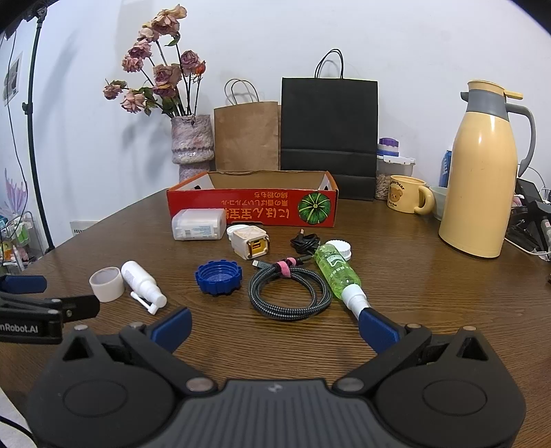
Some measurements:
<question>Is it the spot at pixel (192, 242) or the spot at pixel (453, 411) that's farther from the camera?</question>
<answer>spot at pixel (192, 242)</answer>
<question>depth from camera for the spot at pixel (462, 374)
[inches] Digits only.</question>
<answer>1.9</answer>
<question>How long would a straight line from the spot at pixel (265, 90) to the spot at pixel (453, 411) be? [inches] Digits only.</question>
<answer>32.4</answer>
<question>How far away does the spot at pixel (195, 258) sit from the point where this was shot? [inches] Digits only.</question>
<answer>14.3</answer>
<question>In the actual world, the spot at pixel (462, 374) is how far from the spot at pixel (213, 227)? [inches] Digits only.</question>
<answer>15.5</answer>
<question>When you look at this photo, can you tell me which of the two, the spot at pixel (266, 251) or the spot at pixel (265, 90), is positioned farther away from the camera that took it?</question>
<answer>spot at pixel (265, 90)</answer>
